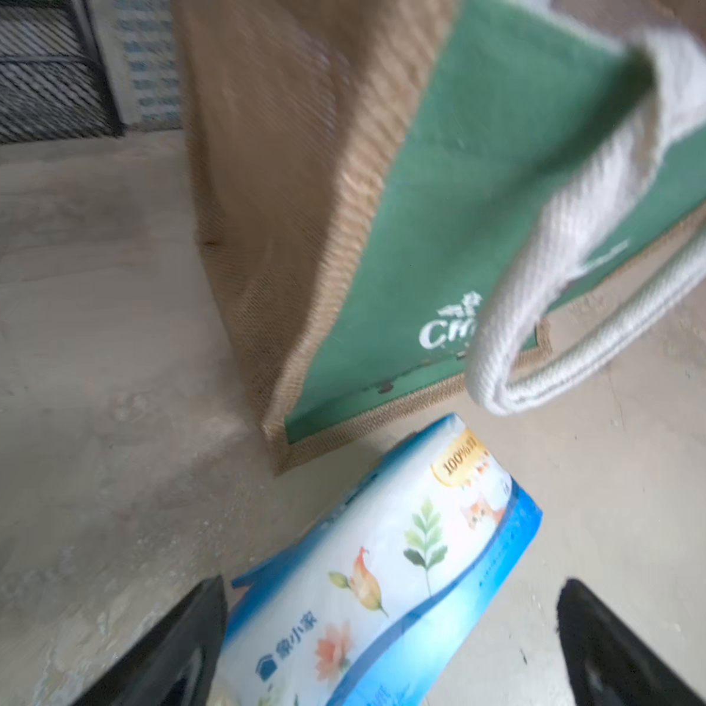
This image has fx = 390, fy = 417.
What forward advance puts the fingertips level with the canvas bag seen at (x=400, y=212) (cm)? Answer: 3.7
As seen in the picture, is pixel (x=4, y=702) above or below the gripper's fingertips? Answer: below
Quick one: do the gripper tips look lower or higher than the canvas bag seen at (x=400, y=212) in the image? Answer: lower
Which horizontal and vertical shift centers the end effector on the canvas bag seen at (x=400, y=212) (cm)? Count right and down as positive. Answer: 0.1, -7.1
